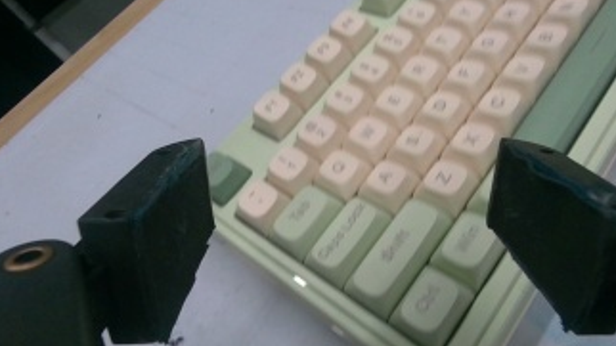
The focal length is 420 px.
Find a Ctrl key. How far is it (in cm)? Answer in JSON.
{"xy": [437, 301], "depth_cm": 12.5}
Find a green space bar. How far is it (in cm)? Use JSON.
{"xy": [557, 115], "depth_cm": 14.6}
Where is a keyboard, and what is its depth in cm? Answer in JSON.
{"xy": [477, 54], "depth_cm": 17.1}
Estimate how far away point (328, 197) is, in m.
0.155
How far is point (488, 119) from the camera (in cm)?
15.3
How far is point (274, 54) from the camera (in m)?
0.272
